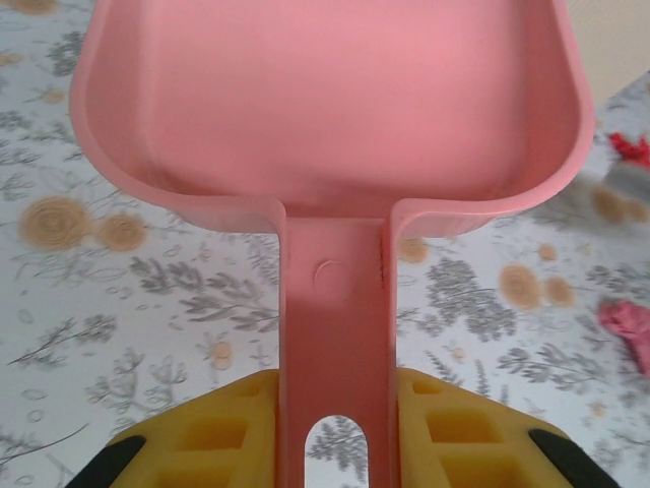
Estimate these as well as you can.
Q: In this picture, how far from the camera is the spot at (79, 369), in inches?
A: It's 9.0 in away.
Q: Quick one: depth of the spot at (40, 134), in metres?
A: Approximately 0.277 m.
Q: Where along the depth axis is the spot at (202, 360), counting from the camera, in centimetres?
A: About 24.9 cm.
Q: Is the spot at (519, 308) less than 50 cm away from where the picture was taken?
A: Yes
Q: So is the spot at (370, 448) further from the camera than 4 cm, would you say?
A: Yes
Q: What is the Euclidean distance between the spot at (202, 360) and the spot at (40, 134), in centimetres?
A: Close to 19.8 cm.
